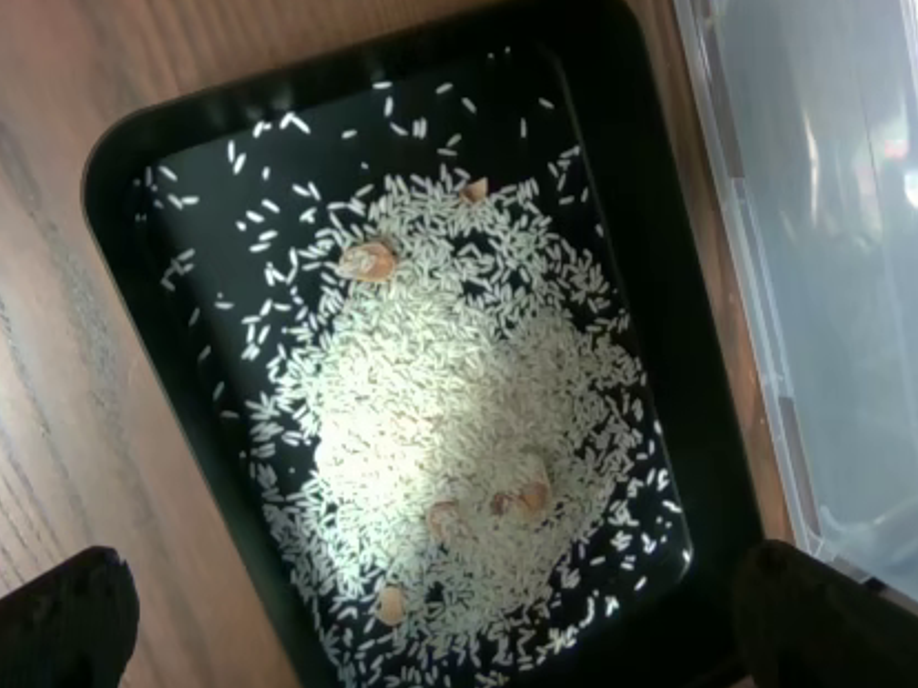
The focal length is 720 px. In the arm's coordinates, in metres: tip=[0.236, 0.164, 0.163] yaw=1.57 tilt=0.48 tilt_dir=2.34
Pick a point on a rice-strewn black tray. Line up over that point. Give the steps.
Rice-strewn black tray: pixel (539, 58)
Where the gripper would land: (256, 359)
Error right in the image ≈ 0.108 m
Error up in the image ≈ 0.112 m
Image right, in the arm's axes = (cos(yaw), sin(yaw)) = (cos(1.57), sin(1.57)) = (0.001, 1.000)
Image up, in the arm's axes = (-sin(yaw), cos(yaw)) = (-1.000, 0.001)
Move = error right * image right + error up * image up = 0.108 * (0.001, 1.000) + 0.112 * (-1.000, 0.001) = (-0.112, 0.108) m
Goal = tip + move = (0.236, 0.164) + (-0.112, 0.108) = (0.124, 0.272) m
Length of the move = sqrt((-0.112)^2 + 0.108^2) = 0.156 m
Lined up already (within 0.02 m)? 0.156 >= 0.02, so no
